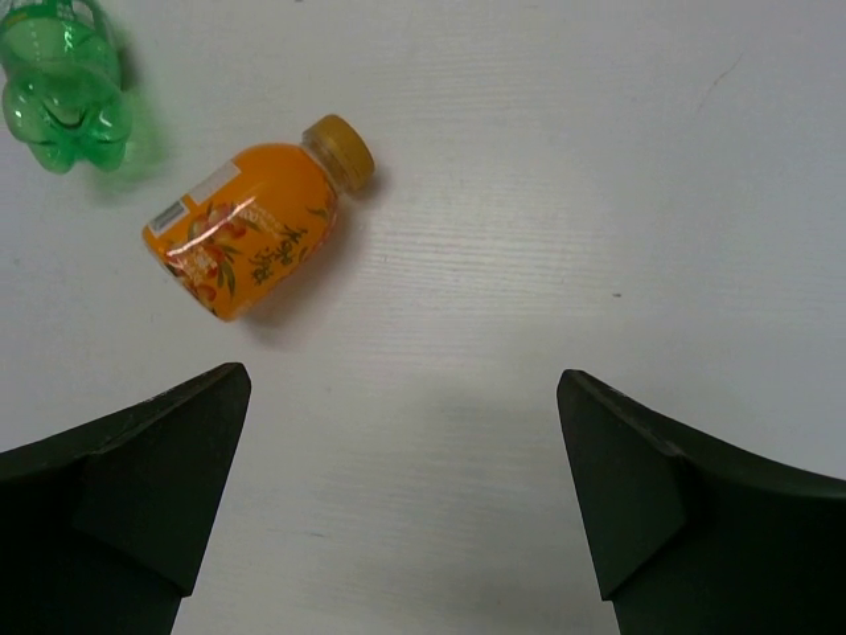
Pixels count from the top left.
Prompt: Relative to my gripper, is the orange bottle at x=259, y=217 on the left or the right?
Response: left

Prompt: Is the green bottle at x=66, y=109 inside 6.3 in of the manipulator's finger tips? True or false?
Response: false

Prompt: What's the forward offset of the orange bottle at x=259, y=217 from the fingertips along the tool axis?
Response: 11.5 cm

